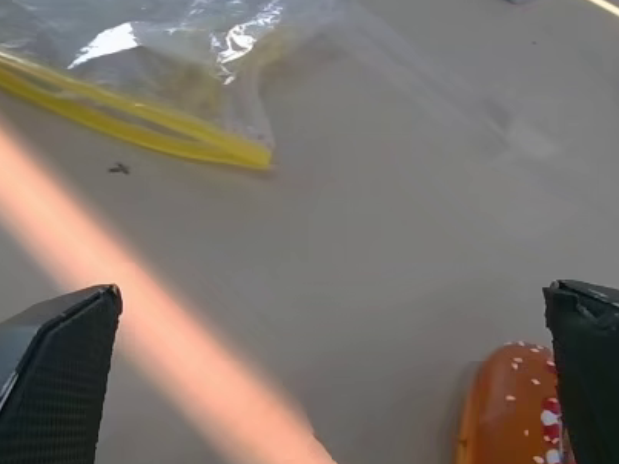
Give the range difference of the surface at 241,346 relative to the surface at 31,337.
5.8in
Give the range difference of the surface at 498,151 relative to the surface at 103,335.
10.3in
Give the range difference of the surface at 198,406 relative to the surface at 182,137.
-2.8in
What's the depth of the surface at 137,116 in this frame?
10.5in
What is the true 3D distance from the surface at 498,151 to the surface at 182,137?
7.3in
